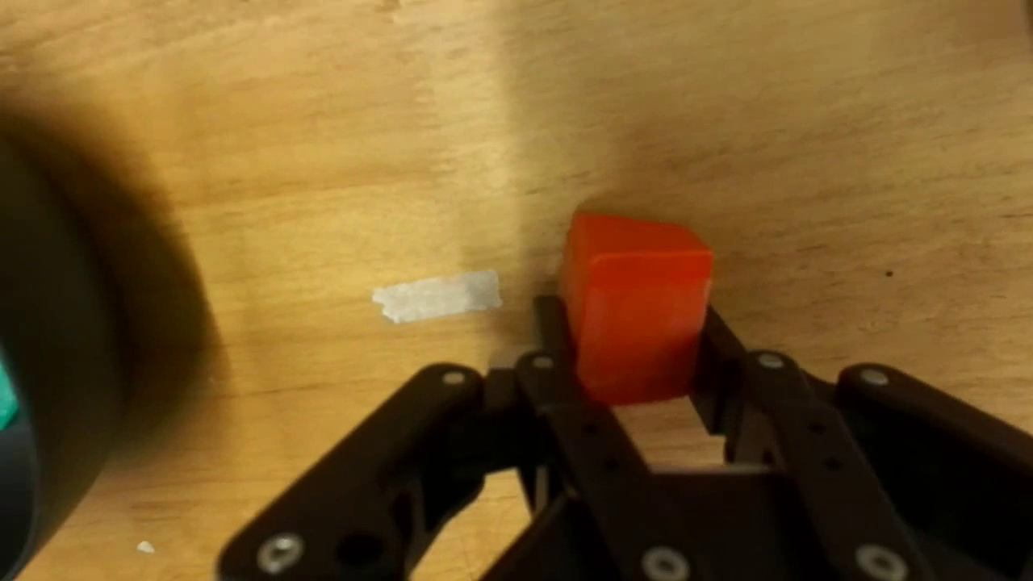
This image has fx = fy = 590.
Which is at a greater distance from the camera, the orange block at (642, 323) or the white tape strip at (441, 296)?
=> The white tape strip.
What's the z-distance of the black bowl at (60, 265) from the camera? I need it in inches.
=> 6.3 in.
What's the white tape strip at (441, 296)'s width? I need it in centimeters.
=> 1.3 cm.
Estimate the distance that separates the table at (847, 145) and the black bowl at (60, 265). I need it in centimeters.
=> 21.0 cm.
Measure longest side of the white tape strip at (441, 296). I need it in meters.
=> 0.040 m.
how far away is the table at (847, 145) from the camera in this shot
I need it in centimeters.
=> 15.2 cm.
